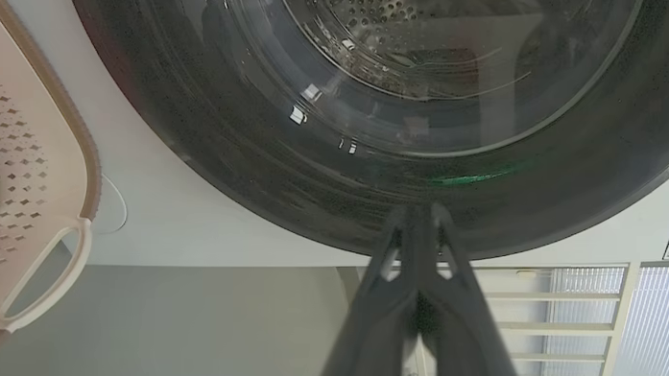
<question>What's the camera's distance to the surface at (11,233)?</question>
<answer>approx. 44.9 cm</answer>
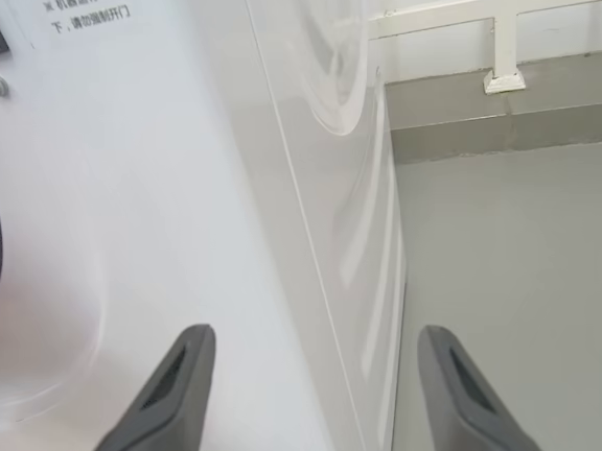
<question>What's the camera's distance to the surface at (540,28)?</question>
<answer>approx. 104.4 cm</answer>
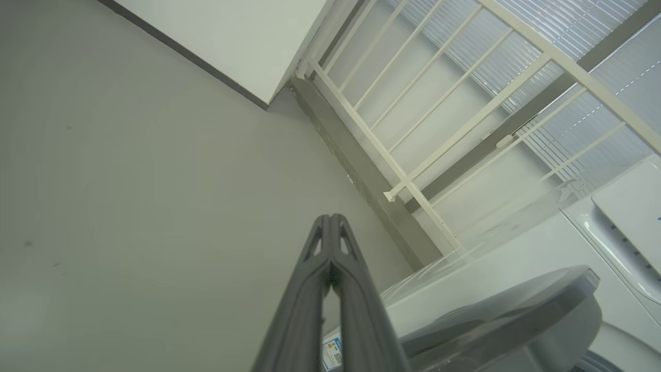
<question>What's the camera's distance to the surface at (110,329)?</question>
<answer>approx. 50.0 cm</answer>
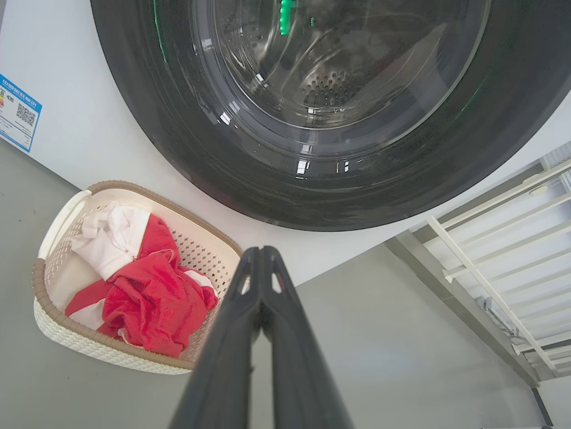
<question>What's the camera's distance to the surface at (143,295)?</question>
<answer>approx. 36.6 cm</answer>
